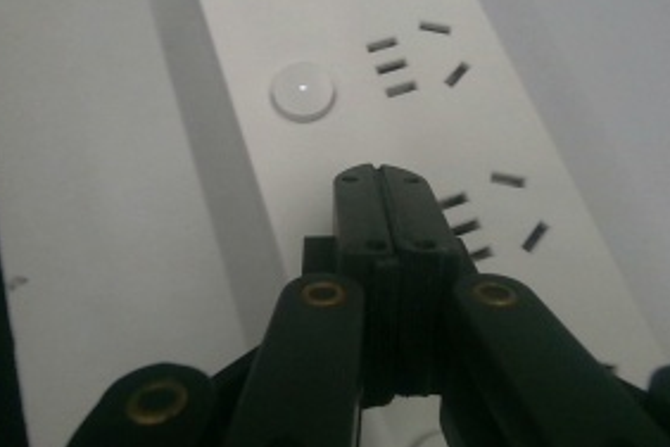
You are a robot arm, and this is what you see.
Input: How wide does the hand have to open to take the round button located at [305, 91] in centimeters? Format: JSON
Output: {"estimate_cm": 1.5}
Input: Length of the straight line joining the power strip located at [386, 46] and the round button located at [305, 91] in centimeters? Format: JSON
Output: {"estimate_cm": 2.4}
